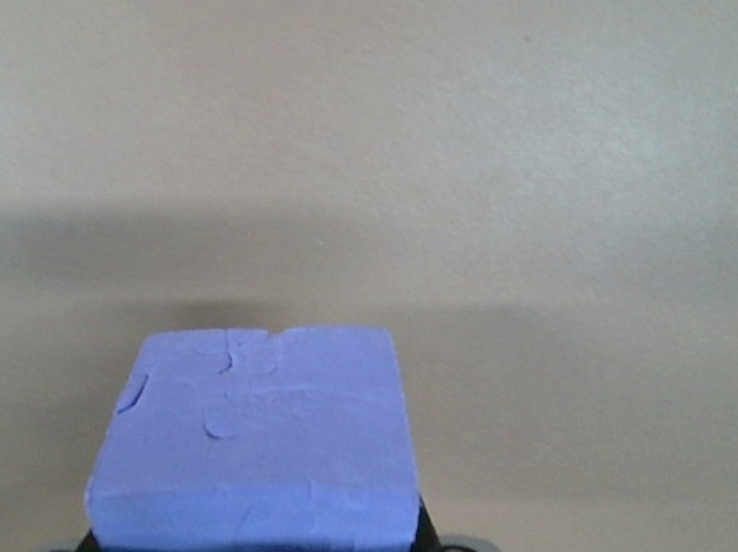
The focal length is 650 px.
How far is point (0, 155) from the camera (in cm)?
25.4
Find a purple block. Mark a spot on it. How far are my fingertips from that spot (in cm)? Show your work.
Where the fingertips would meet: pixel (272, 496), depth ≈ 16.4 cm
Purple block: pixel (252, 487), depth ≈ 10.8 cm
Forward = object depth - fingertip depth = 10.8 - 16.4 = -5.6 cm
Right of the fingertips ≈ 0.0 cm
Down from the fingertips ≈ -2.2 cm
Straight-line distance = sqrt(forward^2 + right^2 + down^2) = sqrt((-5.6)^2 + 0.0^2 + (-2.2)^2) = 6.0 cm
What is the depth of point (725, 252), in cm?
25.0
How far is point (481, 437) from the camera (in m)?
0.261
